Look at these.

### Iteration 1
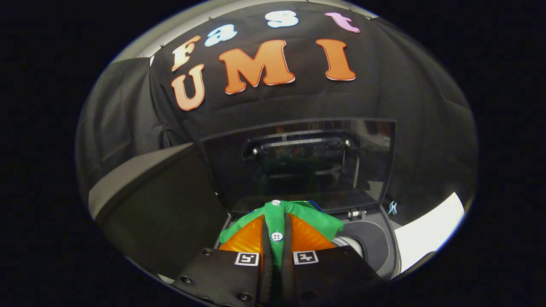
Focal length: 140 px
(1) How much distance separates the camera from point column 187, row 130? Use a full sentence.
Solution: As far as I can tell, point column 187, row 130 is 83.4 cm from the camera.
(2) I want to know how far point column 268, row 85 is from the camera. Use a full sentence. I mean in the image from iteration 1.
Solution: The camera sees point column 268, row 85 at a depth of 62.3 cm.
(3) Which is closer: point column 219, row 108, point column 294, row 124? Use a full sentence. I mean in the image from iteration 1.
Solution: Depth-wise, of point column 219, row 108 and point column 294, row 124, the nearer is point column 294, row 124.

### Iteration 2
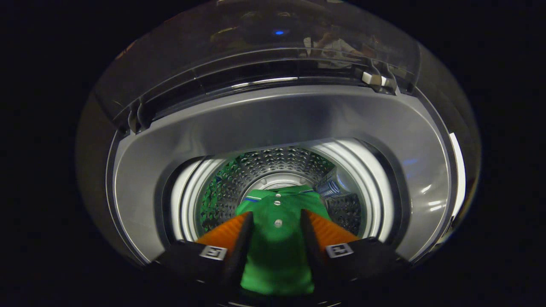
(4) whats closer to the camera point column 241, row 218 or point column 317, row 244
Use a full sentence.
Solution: In this photo, of point column 241, row 218 and point column 317, row 244, the one closer to the camera is point column 317, row 244.
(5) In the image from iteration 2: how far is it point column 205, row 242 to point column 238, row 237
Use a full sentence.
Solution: Between point column 205, row 242 and point column 238, row 237, the distance is 2.7 cm.

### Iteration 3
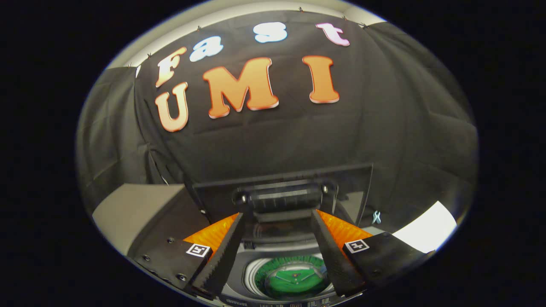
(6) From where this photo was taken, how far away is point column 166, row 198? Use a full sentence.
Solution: Looking through the camera, point column 166, row 198 is about 20.6 cm away.
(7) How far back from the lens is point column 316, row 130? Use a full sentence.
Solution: In camera coordinates, point column 316, row 130 has a depth of 69.7 cm.
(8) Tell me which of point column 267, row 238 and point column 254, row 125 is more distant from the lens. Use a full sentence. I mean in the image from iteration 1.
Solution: Comparing how far point column 267, row 238 and point column 254, row 125 are from the camera, the farther is point column 254, row 125.
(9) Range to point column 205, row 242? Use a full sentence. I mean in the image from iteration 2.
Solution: The depth of point column 205, row 242 is 6.8 cm.
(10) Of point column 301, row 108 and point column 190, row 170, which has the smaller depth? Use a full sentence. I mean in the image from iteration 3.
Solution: Checking point column 301, row 108 against point column 190, row 170, the one with less depth is point column 301, row 108.
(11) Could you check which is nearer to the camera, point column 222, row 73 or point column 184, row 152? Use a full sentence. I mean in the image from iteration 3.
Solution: Out of point column 222, row 73 and point column 184, row 152, closest to the camera is point column 222, row 73.
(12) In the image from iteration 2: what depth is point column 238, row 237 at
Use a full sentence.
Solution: Point column 238, row 237 lies at roughly 8.5 cm from the camera.
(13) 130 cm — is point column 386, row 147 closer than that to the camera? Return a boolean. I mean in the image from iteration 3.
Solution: true
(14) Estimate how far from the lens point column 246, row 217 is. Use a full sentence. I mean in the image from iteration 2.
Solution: Seen from the camera, point column 246, row 217 lies at a depth of 12.5 cm.
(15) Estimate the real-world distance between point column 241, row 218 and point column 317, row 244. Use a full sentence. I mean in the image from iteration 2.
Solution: The actual distance between point column 241, row 218 and point column 317, row 244 is close to 8.1 cm.
